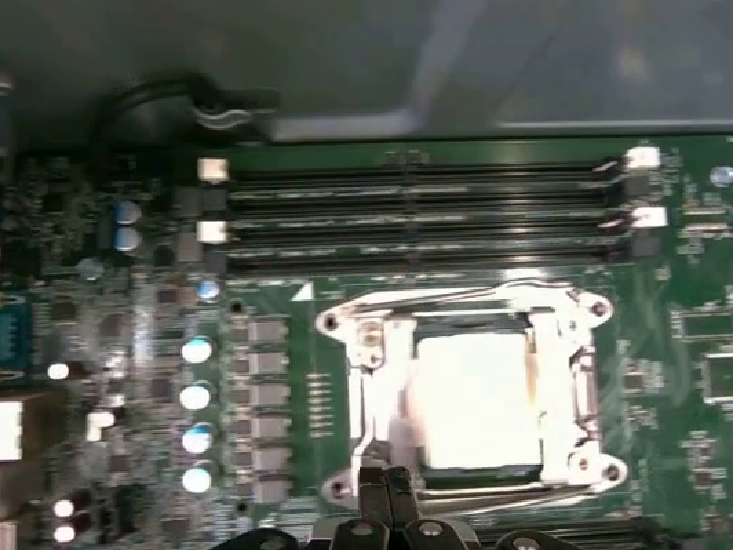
Compute the depth of the spot at x=80, y=262 in camera coordinates. Answer in cm. Answer in JSON. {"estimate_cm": 18.3}
what is distance of the spot at x=484, y=503 to the camera
Answer in cm. Answer in JSON. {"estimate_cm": 18.2}
Given the spot at x=211, y=29 and the spot at x=295, y=477, return the one closer to the camera. Answer in JSON. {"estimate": "spot at x=211, y=29"}
